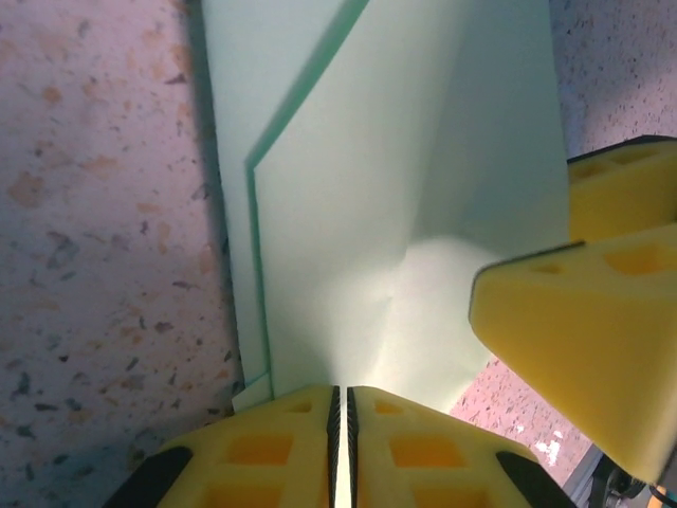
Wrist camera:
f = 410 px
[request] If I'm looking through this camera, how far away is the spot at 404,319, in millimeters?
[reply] Approximately 105 mm.
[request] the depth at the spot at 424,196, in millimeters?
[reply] Approximately 99 mm.
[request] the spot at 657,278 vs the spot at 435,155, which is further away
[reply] The spot at 435,155.
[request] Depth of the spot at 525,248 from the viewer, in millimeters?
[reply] Approximately 113 mm.
